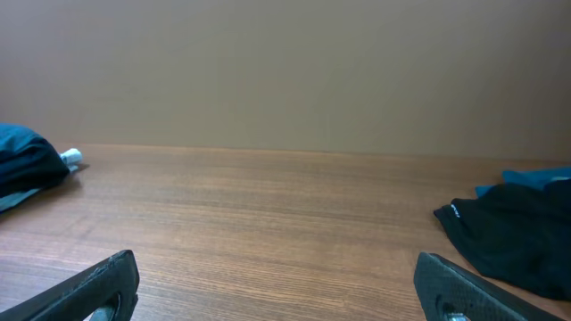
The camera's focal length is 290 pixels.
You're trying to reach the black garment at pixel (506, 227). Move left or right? Right
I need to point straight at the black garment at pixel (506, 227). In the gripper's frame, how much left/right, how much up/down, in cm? Right: 27.1 cm / down: 15.0 cm
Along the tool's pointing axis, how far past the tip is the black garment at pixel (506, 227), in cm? 21.4 cm
